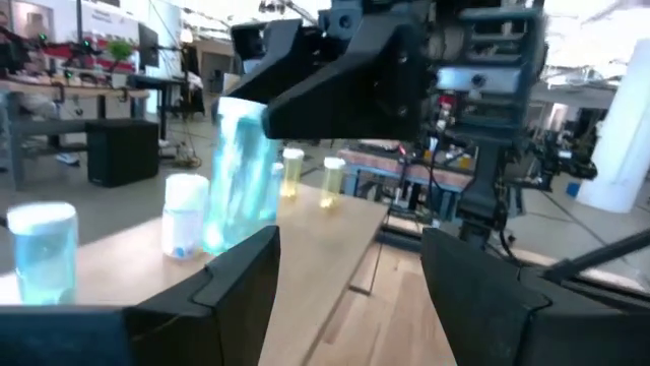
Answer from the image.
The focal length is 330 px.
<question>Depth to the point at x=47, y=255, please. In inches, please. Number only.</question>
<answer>6.7</answer>
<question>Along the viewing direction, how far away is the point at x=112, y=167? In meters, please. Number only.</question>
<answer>2.847</answer>
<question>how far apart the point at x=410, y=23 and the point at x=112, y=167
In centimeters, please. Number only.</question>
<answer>331.0</answer>
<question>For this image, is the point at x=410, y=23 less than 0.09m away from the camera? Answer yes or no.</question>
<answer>no</answer>
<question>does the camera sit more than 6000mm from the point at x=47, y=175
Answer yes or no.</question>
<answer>no</answer>
